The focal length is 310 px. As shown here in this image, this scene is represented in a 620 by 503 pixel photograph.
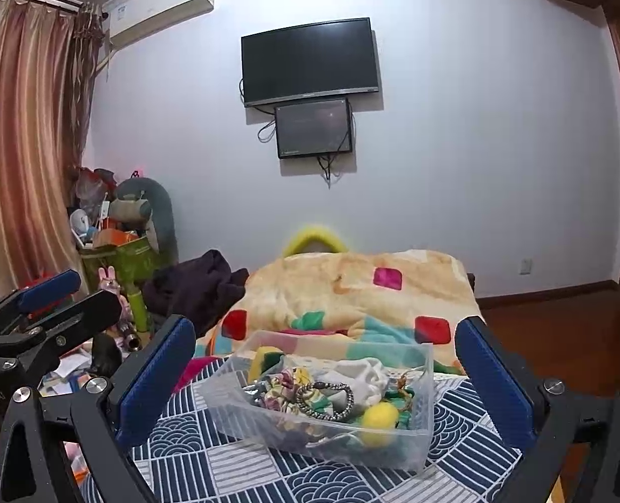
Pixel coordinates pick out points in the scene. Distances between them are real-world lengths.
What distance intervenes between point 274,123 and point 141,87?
104.1cm

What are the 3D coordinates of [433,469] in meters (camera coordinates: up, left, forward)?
(-0.236, -0.127, 0.254)

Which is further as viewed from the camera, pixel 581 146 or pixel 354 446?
pixel 581 146

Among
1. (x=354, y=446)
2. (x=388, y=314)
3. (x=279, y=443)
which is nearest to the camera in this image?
(x=354, y=446)

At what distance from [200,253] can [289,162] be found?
0.812 m

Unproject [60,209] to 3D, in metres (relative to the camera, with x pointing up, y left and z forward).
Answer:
(0.235, 1.562, 1.469)

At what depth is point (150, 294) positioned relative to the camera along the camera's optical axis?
1022 mm

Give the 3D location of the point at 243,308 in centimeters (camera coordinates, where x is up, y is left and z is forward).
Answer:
(-16.2, 18.9, 86.3)

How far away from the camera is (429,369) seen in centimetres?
32.3

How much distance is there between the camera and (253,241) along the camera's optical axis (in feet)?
6.014

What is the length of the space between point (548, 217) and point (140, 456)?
2060 mm

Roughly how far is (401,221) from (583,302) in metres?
1.404

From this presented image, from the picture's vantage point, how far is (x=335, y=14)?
53.85 inches

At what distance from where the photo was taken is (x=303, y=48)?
1.396m

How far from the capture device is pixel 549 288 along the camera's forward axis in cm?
157.8

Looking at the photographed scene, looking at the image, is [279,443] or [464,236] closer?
[279,443]

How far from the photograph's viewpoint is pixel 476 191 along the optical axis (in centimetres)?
151.4

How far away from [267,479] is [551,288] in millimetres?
2071

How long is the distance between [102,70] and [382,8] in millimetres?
2060

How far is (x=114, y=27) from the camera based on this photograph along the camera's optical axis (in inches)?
57.37

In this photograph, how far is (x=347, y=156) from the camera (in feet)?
5.238

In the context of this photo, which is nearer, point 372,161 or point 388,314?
point 388,314

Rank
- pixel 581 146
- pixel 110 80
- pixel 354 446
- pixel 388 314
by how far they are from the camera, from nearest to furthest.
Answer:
pixel 354 446 < pixel 388 314 < pixel 581 146 < pixel 110 80
